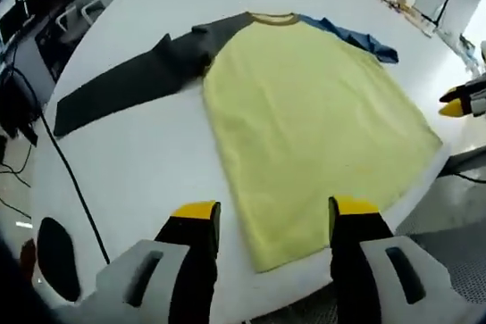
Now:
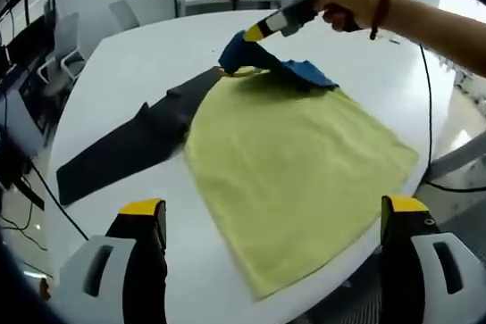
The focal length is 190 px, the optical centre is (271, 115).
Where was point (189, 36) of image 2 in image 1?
out of view
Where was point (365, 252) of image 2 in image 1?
hidden
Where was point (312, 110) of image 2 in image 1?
[344, 70]
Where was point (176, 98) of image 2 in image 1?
[202, 34]
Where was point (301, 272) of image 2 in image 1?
[313, 244]
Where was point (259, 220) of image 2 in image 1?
[275, 173]
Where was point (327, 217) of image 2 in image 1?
[350, 183]
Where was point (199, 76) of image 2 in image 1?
[229, 18]
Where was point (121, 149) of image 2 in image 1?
[131, 79]
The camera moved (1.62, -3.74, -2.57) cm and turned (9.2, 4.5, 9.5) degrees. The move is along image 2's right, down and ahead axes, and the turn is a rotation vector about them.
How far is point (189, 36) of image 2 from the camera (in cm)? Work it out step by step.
Match in image 1: out of view, so can't triangulate
Estimated depth ≈ 62.4 cm
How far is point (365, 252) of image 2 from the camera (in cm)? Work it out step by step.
Match in image 1: hidden, so can't triangulate
Estimated depth ≈ 16.8 cm
